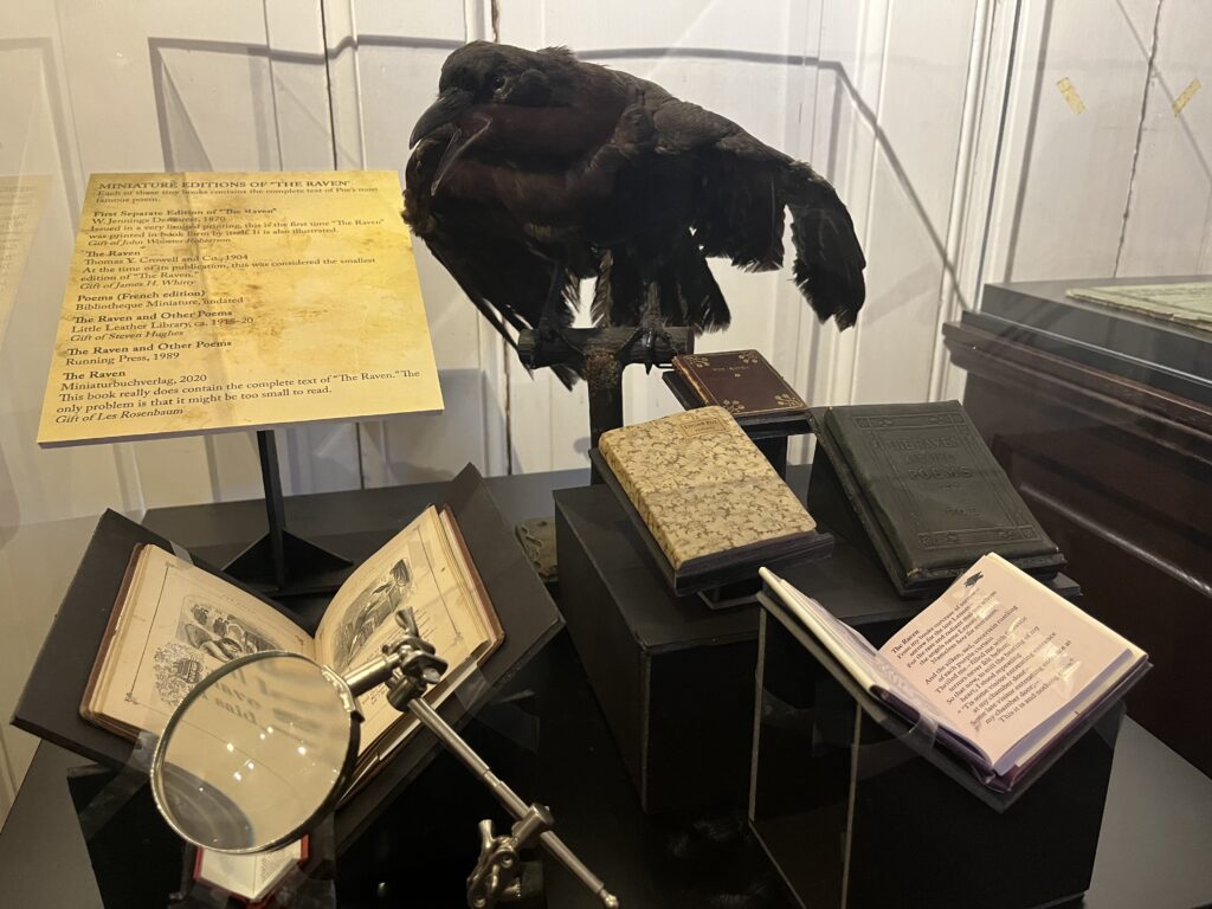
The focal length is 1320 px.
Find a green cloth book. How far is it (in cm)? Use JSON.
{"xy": [929, 494], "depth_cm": 46.8}
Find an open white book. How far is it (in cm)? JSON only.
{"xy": [986, 666], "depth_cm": 40.1}
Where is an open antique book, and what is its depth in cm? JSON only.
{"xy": [240, 623], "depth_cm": 43.8}
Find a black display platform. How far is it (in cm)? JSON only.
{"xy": [411, 758], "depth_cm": 37.5}
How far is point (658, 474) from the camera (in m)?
0.462
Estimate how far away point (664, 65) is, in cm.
63.7
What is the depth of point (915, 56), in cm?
67.5
